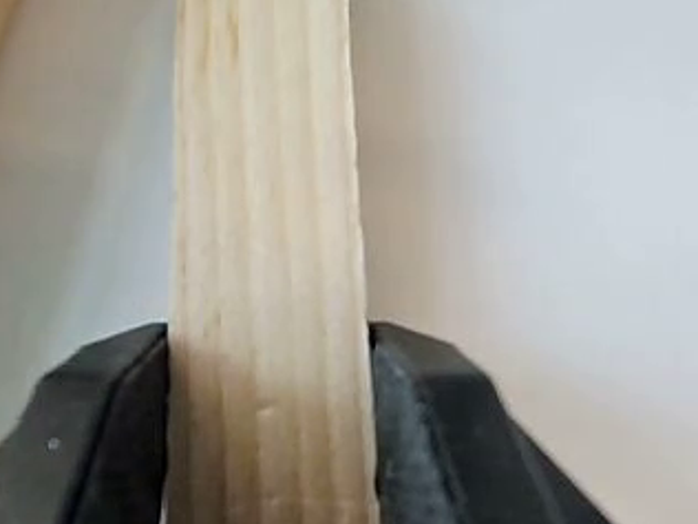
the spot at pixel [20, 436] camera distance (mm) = 64
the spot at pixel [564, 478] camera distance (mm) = 65
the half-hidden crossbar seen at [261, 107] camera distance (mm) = 106
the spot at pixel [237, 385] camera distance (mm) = 90
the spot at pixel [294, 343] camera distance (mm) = 93
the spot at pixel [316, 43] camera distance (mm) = 111
